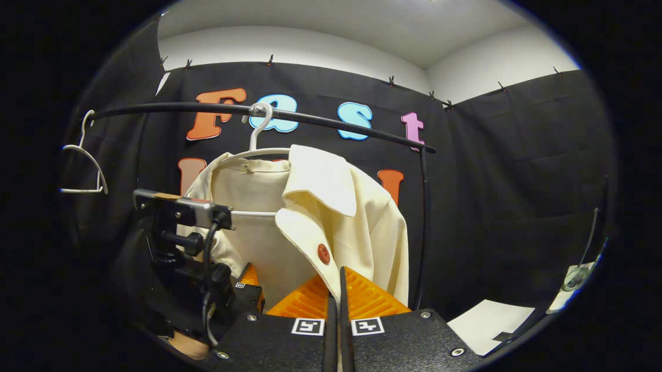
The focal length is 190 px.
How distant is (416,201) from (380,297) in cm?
105.6

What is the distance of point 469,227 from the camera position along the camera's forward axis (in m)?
1.010

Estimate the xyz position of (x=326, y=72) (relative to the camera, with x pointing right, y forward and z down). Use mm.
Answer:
(-29, 954, -788)

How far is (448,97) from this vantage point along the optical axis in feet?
5.492

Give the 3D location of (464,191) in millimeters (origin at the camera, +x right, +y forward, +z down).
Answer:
(964, 1109, 48)

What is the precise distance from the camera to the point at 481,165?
100.3 cm

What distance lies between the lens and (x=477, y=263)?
878mm

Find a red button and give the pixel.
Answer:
(323, 253)

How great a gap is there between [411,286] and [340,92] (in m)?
1.378

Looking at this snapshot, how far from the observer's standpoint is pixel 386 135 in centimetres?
40.6

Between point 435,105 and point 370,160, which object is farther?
point 435,105

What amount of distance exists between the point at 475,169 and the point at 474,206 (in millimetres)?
299

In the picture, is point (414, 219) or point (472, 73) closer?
point (414, 219)

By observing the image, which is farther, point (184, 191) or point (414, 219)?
point (414, 219)

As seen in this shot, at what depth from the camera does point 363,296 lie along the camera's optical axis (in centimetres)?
9.3

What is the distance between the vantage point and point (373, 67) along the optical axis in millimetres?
1657

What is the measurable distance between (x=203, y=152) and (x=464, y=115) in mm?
1784

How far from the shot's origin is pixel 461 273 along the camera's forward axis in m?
0.944
